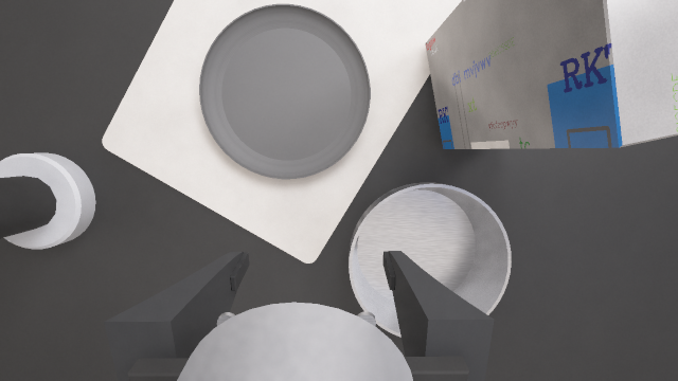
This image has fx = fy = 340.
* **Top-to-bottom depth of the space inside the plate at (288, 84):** 1.0 cm
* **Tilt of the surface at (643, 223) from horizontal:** 0°
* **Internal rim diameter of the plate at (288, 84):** 15.4 cm
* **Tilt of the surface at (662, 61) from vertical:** 90°
